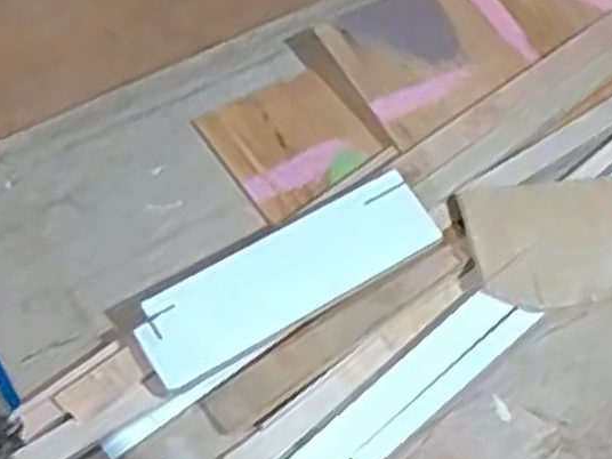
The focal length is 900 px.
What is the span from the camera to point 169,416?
0.78 metres

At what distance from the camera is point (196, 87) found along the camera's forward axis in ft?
3.20

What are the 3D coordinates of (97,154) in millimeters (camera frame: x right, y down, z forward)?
(-208, -74, 926)

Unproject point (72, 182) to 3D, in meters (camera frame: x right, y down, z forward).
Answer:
(-0.230, -0.046, 0.916)

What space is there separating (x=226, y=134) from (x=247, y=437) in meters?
0.33

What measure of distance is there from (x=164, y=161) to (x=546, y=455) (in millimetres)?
462

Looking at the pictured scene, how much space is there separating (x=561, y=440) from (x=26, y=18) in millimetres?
1000

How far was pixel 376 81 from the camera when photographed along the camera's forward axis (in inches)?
36.66

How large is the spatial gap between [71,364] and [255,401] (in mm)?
166

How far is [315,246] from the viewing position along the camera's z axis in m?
0.82

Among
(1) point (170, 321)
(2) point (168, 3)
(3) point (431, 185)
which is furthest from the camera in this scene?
(2) point (168, 3)

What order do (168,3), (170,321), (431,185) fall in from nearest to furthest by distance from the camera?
(170,321)
(431,185)
(168,3)

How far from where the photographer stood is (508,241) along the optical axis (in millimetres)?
846

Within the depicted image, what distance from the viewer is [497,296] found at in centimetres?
81.5

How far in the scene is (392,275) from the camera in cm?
82.2

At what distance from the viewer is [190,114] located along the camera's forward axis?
0.96m

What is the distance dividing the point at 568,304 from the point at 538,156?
0.539ft

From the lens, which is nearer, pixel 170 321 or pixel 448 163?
pixel 170 321

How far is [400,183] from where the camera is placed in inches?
33.51

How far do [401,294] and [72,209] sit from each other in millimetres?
337

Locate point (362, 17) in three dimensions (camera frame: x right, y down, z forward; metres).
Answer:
(0.061, -0.224, 0.965)

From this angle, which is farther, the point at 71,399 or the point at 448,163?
the point at 448,163

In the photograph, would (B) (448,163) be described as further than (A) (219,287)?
Yes
